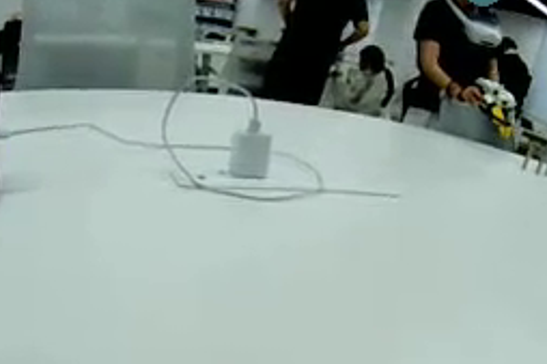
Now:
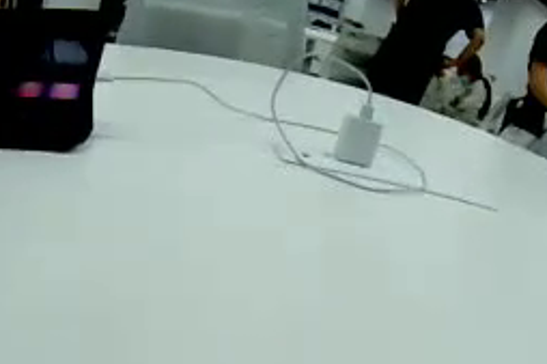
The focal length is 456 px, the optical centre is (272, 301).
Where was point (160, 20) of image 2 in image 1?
[54, 56]
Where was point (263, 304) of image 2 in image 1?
[173, 328]
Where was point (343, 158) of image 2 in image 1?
[238, 173]
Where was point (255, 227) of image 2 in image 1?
[158, 256]
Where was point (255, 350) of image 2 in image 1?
out of view
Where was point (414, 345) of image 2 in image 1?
[320, 341]
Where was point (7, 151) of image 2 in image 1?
out of view
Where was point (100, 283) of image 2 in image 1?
[22, 334]
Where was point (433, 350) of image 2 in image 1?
[340, 342]
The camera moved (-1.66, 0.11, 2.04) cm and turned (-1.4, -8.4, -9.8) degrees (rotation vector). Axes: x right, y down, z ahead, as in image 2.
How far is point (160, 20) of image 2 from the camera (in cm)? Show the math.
Match in image 1: (54, 56)
Lens distortion: too large to triangulate
Depth: about 87.0 cm
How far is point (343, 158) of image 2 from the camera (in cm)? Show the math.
Match in image 1: (238, 173)
Lens distortion: too large to triangulate
Depth: about 48.9 cm
